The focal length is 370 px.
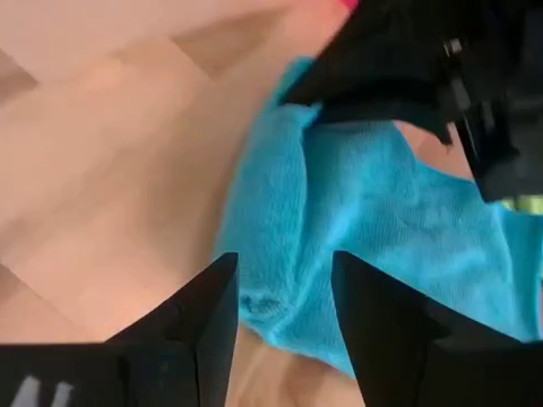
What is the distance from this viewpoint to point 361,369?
0.09m

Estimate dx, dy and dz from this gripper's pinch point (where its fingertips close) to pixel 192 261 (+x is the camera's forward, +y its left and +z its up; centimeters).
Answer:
(3.4, 3.7, -0.4)

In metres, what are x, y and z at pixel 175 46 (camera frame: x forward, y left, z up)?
(0.188, 0.050, 0.082)

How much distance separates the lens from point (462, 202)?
228 mm

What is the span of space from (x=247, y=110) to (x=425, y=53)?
8.8cm

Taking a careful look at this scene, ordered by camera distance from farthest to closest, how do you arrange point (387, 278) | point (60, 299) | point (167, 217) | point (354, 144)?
1. point (354, 144)
2. point (167, 217)
3. point (60, 299)
4. point (387, 278)

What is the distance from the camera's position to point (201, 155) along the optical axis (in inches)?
6.57

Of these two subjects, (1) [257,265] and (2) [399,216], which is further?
(2) [399,216]

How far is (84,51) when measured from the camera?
15.8 centimetres

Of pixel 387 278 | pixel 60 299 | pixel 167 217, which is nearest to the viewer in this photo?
pixel 387 278

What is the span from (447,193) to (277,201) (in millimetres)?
131

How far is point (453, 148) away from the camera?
27.1cm

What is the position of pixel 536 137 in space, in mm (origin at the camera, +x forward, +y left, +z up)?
(144, -102, 26)

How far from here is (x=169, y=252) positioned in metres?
0.14

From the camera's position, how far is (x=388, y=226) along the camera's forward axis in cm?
19.9

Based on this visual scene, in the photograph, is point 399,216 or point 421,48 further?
point 399,216

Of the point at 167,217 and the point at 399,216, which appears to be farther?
the point at 399,216

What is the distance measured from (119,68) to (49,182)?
0.07 metres

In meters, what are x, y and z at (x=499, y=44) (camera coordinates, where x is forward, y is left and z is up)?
(0.129, -0.079, 0.055)

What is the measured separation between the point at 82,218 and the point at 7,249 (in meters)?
0.03

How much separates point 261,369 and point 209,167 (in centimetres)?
8.8

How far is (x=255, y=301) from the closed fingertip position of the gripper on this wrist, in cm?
3.4

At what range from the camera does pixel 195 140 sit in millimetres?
169

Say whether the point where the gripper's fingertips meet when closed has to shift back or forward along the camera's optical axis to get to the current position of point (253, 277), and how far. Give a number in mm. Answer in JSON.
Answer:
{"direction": "forward", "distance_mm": 24}

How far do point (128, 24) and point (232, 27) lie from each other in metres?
0.06

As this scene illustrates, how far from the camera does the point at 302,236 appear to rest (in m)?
0.16

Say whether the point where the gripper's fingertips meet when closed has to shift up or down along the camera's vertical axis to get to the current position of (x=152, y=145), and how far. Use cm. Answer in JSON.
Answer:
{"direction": "up", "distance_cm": 4.4}
